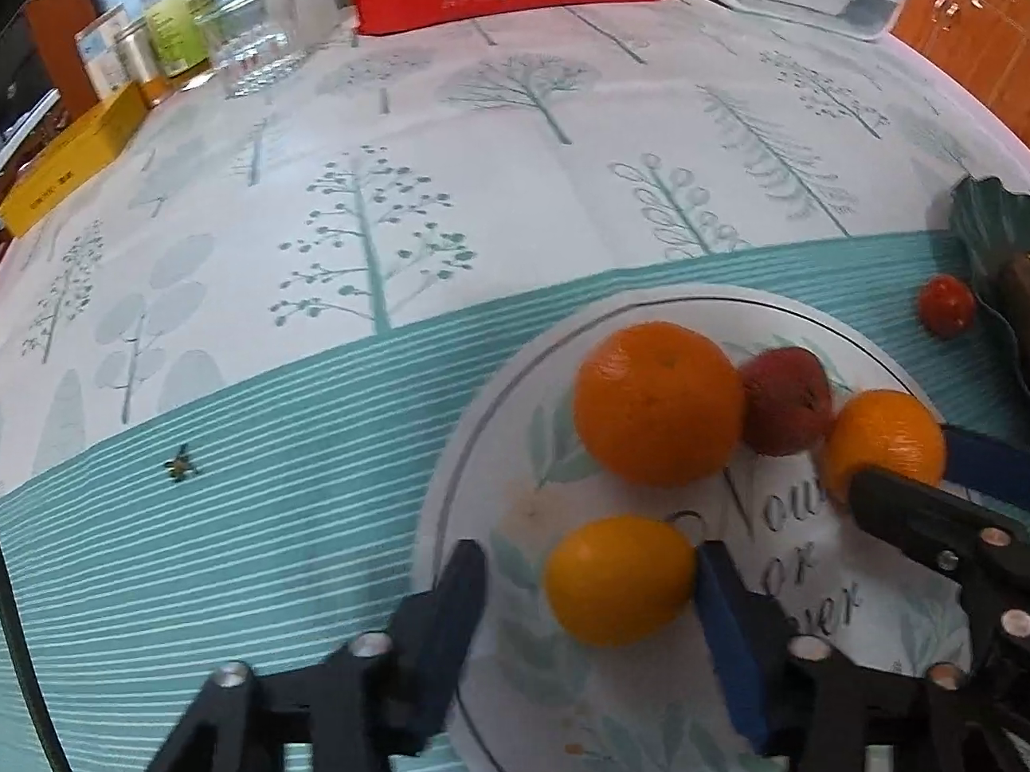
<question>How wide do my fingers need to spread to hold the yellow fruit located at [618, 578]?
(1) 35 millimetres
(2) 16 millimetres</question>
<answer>(1) 35 millimetres</answer>
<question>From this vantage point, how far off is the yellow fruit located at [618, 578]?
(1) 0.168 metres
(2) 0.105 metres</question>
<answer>(2) 0.105 metres</answer>
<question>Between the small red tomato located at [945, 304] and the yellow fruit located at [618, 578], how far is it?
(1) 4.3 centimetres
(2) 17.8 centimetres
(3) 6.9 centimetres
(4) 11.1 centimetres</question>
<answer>(2) 17.8 centimetres</answer>
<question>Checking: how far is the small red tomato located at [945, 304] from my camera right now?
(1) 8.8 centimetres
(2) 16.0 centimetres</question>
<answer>(2) 16.0 centimetres</answer>
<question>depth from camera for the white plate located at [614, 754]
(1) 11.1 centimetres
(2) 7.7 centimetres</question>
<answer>(1) 11.1 centimetres</answer>
